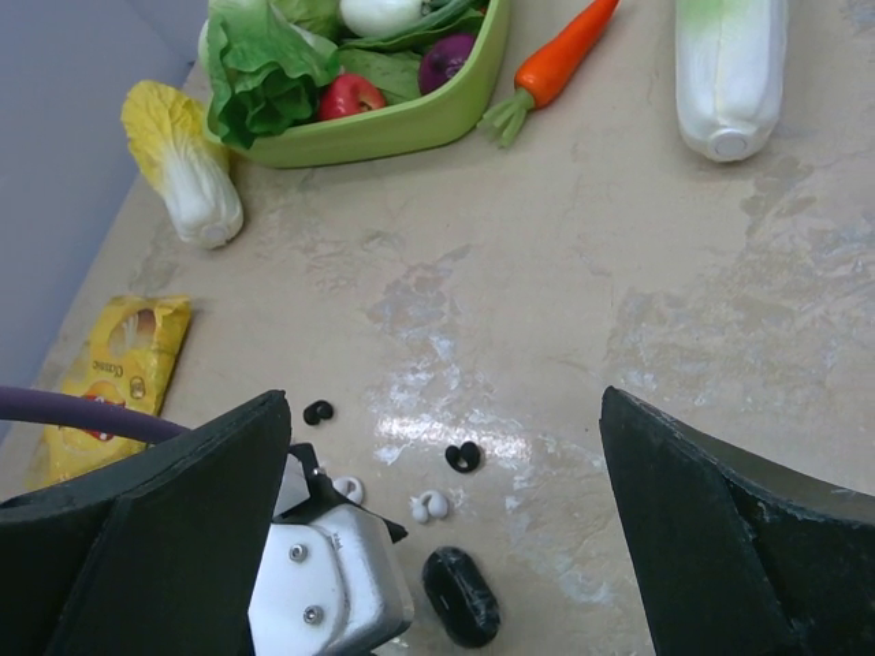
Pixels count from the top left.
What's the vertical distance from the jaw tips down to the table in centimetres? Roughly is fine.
26 cm
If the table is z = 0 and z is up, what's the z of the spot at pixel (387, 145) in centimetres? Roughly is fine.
3 cm
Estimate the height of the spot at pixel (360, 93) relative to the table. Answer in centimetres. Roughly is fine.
6 cm
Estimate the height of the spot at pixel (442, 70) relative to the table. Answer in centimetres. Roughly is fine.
6 cm
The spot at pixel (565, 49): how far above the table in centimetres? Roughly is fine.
3 cm
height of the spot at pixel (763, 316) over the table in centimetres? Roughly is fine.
0 cm
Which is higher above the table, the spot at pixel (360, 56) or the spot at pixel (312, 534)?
the spot at pixel (312, 534)
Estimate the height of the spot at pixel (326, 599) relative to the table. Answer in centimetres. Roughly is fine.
24 cm
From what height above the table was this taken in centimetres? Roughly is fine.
39 cm
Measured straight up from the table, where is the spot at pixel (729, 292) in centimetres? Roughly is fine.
0 cm
